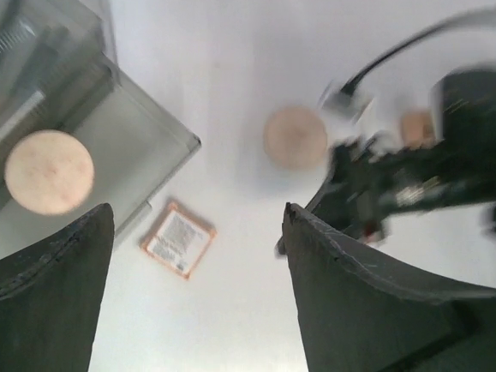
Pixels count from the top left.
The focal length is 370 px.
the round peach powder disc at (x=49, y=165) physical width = 89 millimeters
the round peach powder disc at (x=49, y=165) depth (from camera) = 387 millimeters
